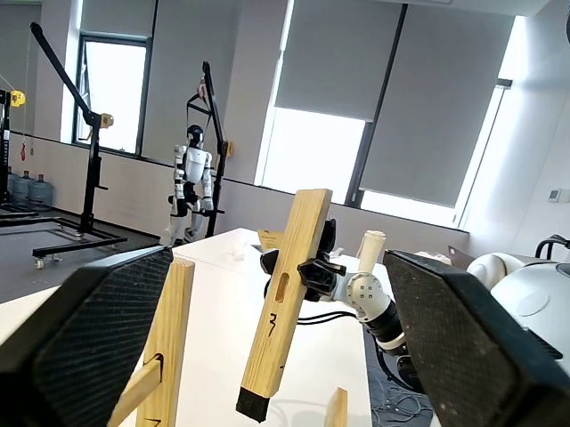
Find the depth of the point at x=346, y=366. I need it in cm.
roughly 55.3 centimetres
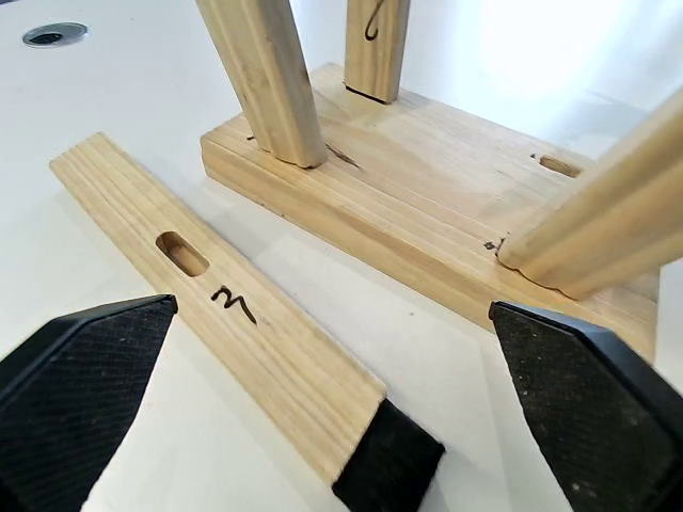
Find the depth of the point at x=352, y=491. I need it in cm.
roughly 10.7 centimetres
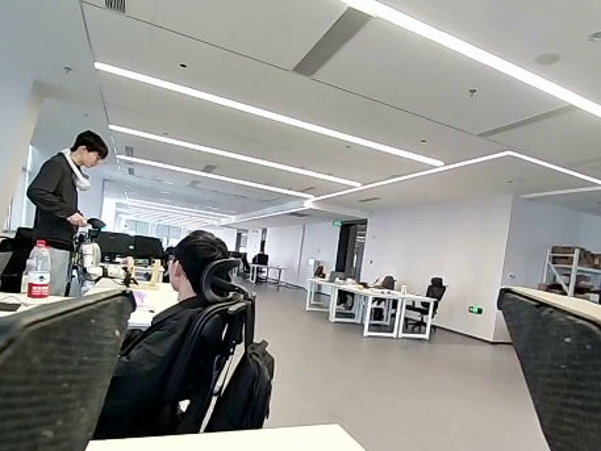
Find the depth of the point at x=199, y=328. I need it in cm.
roughly 95.6 centimetres
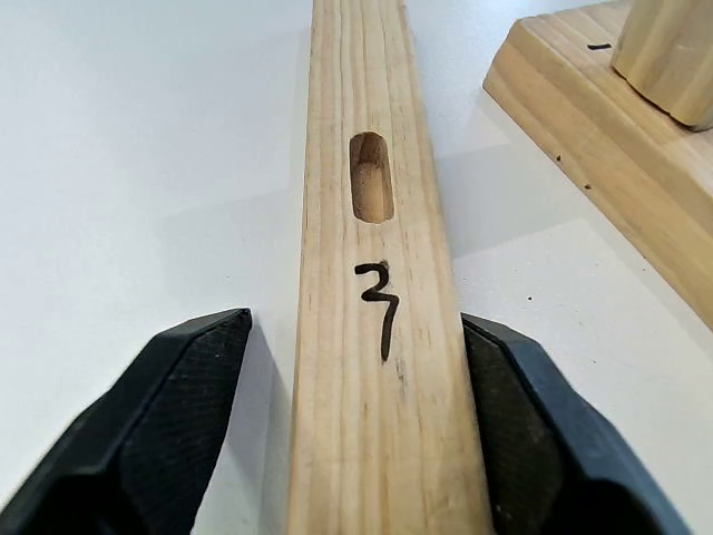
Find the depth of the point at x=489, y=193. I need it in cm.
roughly 13.3 centimetres
